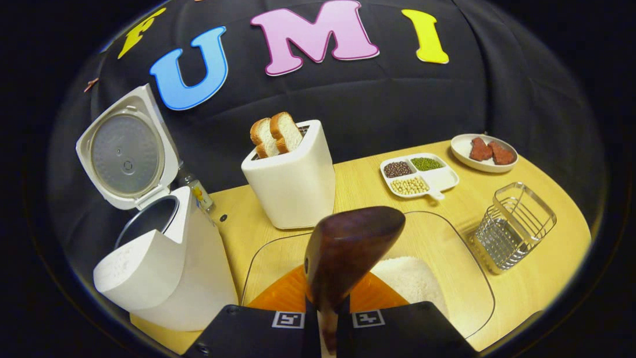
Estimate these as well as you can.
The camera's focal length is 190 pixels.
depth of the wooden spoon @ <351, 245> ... 57 millimetres
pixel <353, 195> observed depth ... 398 millimetres
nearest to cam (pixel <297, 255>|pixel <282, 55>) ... pixel <297, 255>
